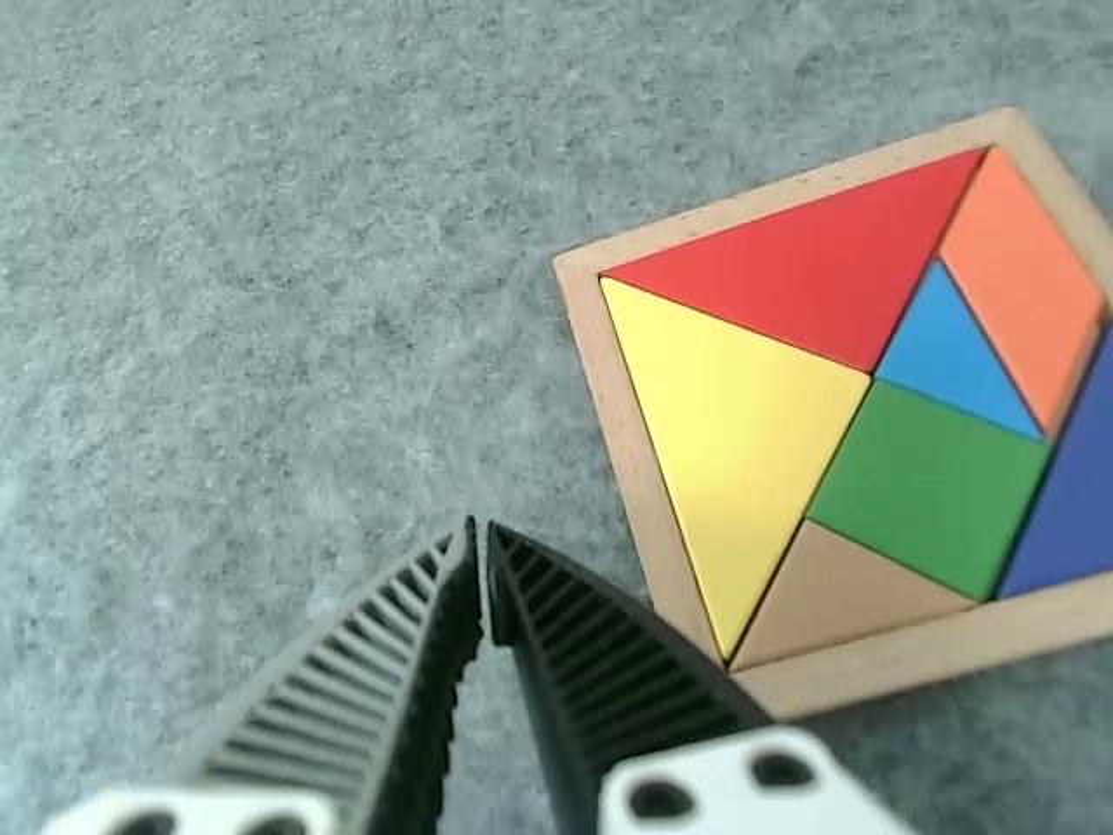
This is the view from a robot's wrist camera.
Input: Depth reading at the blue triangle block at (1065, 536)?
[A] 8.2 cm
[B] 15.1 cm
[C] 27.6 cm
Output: B
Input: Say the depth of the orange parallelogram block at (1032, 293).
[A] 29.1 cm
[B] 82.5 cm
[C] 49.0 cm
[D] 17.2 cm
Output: D
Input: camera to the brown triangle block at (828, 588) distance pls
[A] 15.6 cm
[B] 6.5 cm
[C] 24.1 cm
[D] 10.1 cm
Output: A
